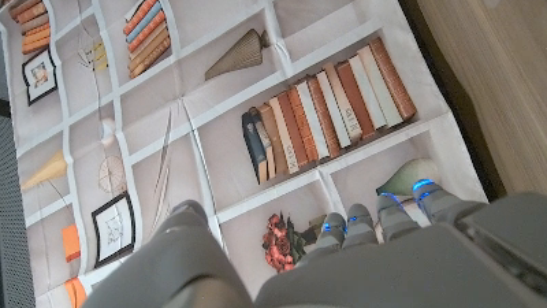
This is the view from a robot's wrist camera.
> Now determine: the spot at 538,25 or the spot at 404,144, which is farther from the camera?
The spot at 404,144 is farther.
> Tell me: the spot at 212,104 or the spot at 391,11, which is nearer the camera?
I'd say the spot at 391,11.
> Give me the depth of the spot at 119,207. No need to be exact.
Roughly 59cm from the viewpoint.
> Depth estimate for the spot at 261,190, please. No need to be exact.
It's about 50cm away.
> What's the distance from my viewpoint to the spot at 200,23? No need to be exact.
It's about 62cm away.
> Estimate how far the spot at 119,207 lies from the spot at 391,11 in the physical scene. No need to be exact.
roughly 58cm
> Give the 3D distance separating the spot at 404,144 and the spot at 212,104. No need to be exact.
33cm
